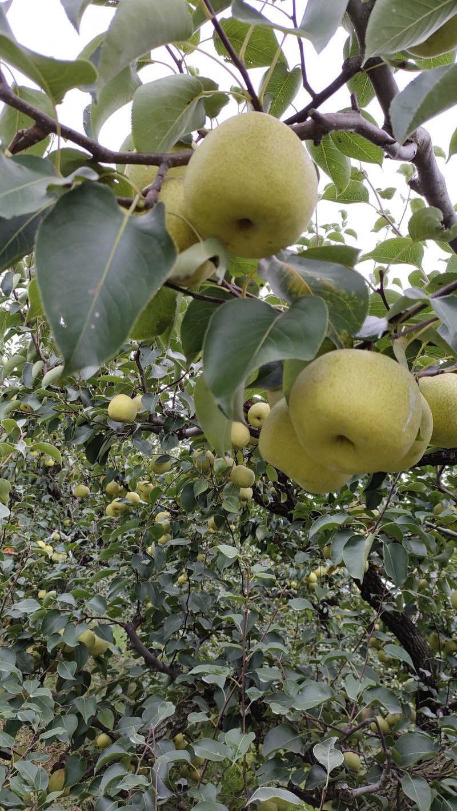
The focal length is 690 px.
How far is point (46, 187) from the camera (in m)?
0.377
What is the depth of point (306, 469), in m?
0.543
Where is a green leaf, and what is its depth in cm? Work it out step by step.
Location: (98, 271)
Edge pixels: (80, 368), (112, 193)
Apparent size = sqrt((112 - 80)^2 + (368 - 193)^2) = 178 px
Actual size: about 9.4 cm
Distance from the camera = focal length * actual size / apparent size = 690 * 9.4 / 178 = 36.4 cm
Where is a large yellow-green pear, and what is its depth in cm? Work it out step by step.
Location: (251, 185)
Edge pixels: (245, 114), (257, 258)
Apparent size = sqrt((257 - 245)^2 + (258 - 114)^2) = 144 px
Actual size: about 8.9 cm
Distance from the camera = focal length * actual size / apparent size = 690 * 8.9 / 144 = 42.6 cm
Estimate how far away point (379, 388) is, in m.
0.455
